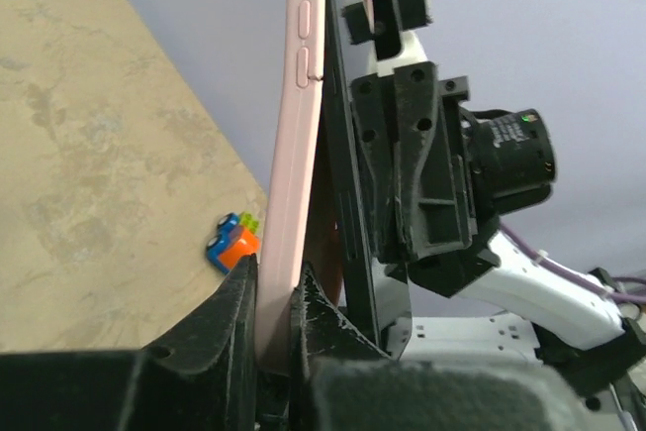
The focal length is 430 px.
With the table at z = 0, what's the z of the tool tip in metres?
0.310 metres
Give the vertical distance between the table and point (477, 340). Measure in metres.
0.266 metres
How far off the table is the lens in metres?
0.393 metres
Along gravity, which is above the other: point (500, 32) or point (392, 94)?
point (500, 32)
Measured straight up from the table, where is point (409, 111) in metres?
0.359 metres
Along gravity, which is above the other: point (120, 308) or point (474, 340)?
point (474, 340)
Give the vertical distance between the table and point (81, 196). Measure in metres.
0.000 metres
